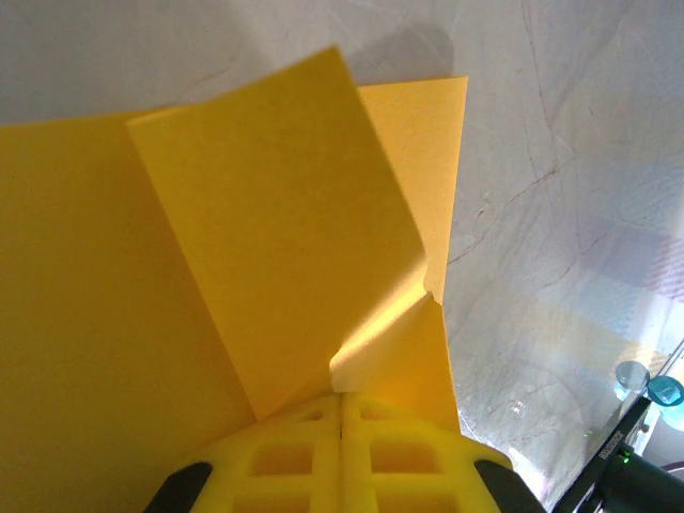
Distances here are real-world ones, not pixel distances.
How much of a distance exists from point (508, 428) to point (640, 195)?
122 millimetres

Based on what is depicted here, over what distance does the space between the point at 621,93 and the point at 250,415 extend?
151 millimetres

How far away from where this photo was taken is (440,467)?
0.207 feet

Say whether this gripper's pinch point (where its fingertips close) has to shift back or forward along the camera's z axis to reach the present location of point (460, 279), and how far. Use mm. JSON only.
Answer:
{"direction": "forward", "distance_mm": 17}

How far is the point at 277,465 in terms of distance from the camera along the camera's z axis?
0.07 metres

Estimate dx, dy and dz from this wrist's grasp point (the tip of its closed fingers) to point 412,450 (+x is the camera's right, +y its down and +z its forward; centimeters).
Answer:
(1.2, -0.2, -2.1)

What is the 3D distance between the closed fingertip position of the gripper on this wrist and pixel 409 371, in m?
0.02

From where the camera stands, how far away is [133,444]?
0.06 metres

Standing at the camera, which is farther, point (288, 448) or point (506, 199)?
point (506, 199)

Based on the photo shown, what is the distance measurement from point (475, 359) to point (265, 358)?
84mm

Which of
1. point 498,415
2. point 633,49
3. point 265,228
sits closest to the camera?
point 265,228

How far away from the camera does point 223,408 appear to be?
2.87 inches

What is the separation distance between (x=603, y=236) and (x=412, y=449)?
150 millimetres

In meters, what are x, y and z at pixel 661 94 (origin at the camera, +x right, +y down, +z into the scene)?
(0.127, -0.064, 0.162)

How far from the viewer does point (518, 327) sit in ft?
0.49

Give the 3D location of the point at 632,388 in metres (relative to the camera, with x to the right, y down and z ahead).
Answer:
(0.273, 0.120, 0.382)

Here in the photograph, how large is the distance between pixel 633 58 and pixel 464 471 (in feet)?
0.47

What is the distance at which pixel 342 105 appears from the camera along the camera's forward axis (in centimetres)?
6.7

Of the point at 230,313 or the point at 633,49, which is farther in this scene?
the point at 633,49

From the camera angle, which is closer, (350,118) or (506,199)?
(350,118)

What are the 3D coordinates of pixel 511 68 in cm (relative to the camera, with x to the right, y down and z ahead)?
(3.9, -4.2, 9.3)

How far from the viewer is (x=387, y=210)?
0.267 feet

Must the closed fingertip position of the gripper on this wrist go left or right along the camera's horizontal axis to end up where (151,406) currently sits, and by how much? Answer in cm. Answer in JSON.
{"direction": "left", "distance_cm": 2.9}

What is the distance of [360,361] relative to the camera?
0.305 feet

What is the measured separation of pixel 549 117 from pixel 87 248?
11.3 centimetres

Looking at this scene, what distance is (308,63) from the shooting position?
0.06 m

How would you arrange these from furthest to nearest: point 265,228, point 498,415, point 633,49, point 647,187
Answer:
1. point 647,187
2. point 498,415
3. point 633,49
4. point 265,228
